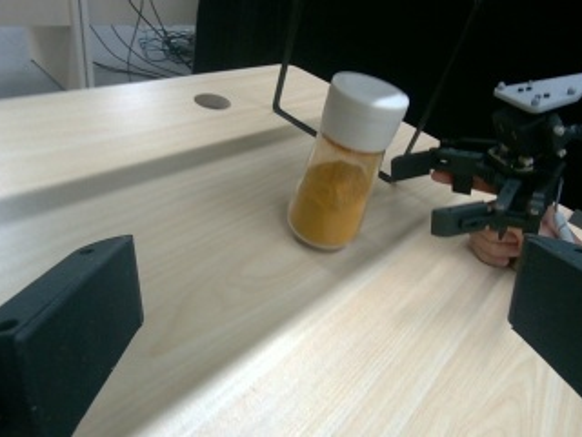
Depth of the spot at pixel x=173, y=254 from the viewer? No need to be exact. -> Approximately 30 cm.
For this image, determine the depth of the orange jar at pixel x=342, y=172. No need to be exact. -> Approximately 30 cm.
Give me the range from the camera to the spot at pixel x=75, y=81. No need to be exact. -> About 155 cm from the camera.
